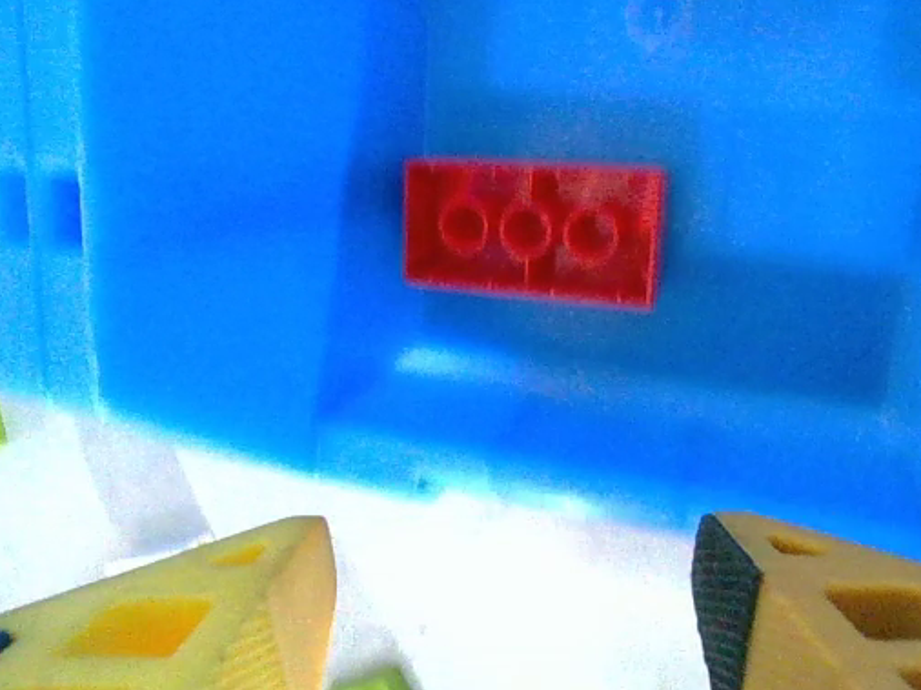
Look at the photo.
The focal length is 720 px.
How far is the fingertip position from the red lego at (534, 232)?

Around 97 mm

